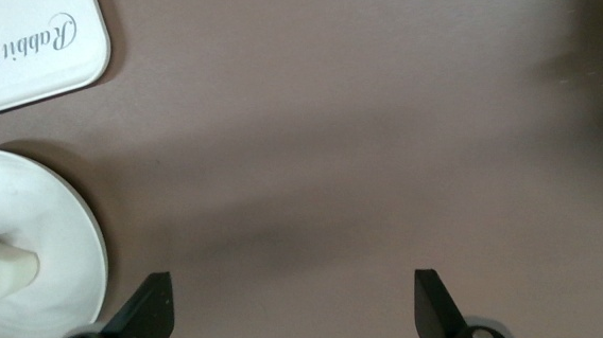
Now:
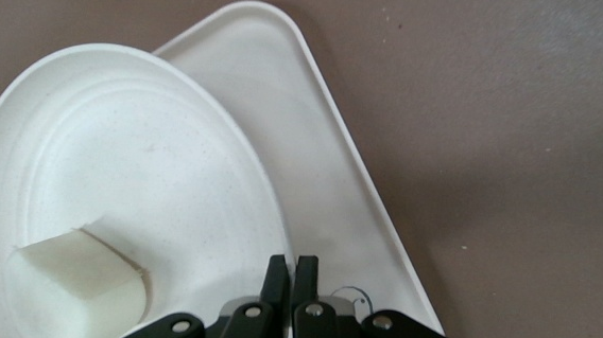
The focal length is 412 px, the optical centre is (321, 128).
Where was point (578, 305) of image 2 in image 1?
[185, 33]
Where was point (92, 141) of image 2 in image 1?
out of view
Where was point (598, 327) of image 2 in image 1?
[193, 46]
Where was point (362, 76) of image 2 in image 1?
out of view
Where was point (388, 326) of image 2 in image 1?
on the gripper
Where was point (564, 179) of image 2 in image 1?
out of view
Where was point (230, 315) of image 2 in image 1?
on the gripper
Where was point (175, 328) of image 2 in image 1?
on the gripper
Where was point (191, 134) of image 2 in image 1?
out of view
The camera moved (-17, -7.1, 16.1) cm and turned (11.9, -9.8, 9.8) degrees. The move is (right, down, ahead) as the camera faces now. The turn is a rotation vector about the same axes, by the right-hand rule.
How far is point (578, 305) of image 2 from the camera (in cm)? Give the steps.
Same point in image 1: (185, 33)
Lens distortion: small
Corrected for the turn = (185, 33) rotated by (-11.9, 9.8, -9.8) degrees = (255, 139)
Disparity in x = 255 − 578 = -323 px
Pixels from centre = 255 − 321 = -66 px
Depth = (focal length × move right − pixels from centre × move ahead) / disparity = (412 × (-17) − (-66) × 16.1) / (-323) = (-7004 − (-1062.6)) / (-323) = -5941.4 / (-323) = 18.4 cm
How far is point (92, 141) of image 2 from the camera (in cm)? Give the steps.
Same point in image 1: out of view, so can't triangulate
Depth by eye ≈ 18.1 cm
